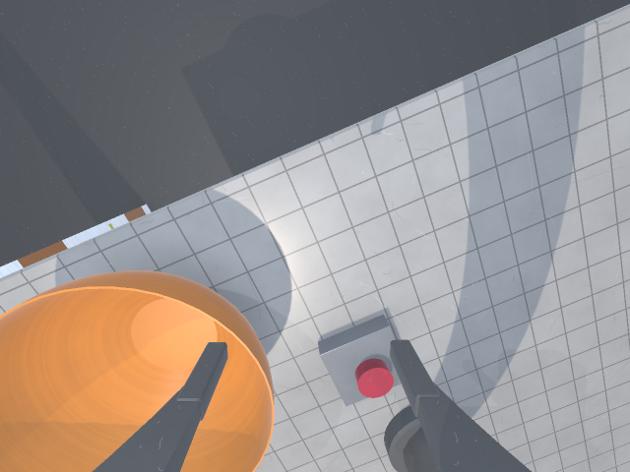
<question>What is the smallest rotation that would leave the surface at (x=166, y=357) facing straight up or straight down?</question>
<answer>Around 0 deg.</answer>
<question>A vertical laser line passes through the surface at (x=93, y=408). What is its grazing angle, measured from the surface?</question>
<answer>Around 37 deg.</answer>
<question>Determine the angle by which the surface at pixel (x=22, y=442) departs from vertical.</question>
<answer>Around 9 deg.</answer>
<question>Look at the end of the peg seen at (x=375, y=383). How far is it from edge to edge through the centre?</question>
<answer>Around 1.3 inches.</answer>
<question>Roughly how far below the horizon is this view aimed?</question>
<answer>Around 73 deg.</answer>
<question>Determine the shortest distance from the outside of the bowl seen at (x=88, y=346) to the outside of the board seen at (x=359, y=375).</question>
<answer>Around 2.3 inches.</answer>
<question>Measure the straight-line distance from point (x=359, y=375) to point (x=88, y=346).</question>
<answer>Around 9.0 inches.</answer>
